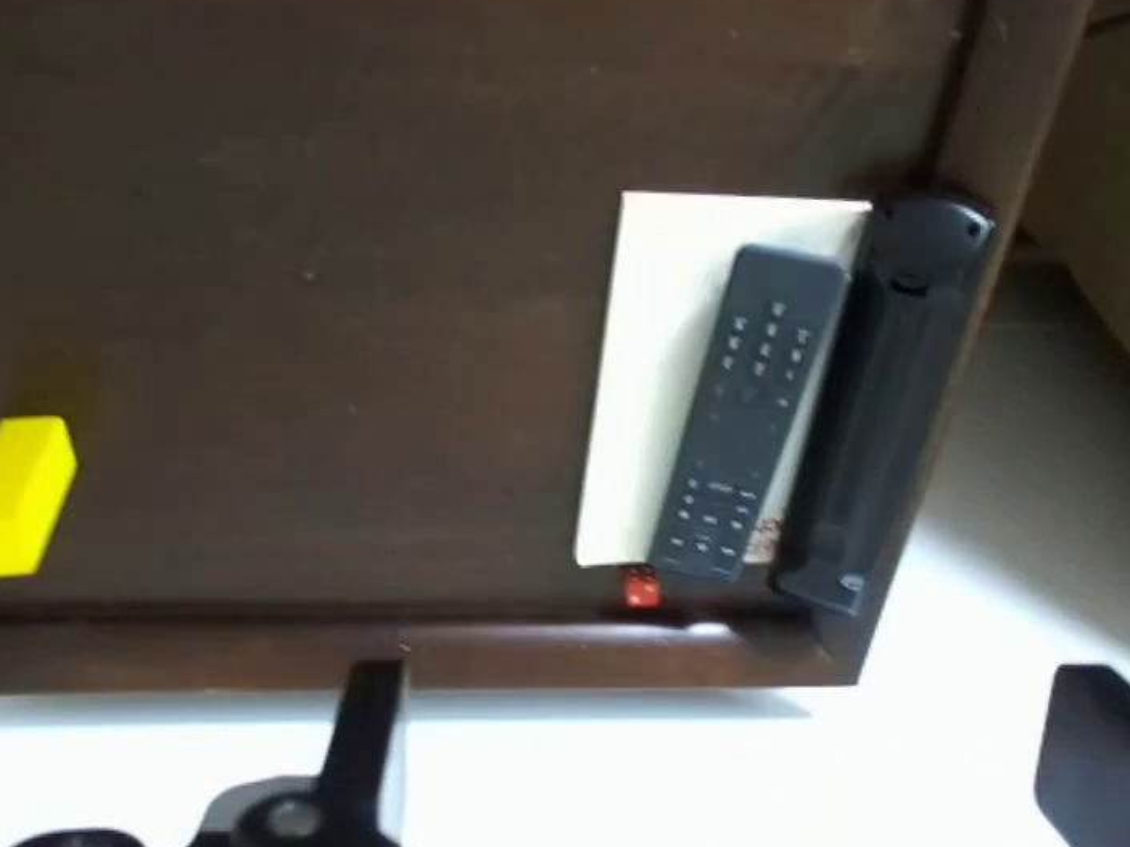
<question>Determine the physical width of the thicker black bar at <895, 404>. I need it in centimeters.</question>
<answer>Roughly 5.2 cm.</answer>
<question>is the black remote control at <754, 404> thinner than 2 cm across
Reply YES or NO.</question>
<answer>NO.</answer>
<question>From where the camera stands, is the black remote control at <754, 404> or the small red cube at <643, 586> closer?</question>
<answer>The black remote control.</answer>
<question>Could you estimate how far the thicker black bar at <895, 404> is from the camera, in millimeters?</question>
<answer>Roughly 507 mm.</answer>
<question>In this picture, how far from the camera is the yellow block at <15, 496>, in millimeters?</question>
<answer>Roughly 499 mm.</answer>
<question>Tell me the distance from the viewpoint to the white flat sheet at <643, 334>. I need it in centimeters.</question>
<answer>Roughly 51.8 cm.</answer>
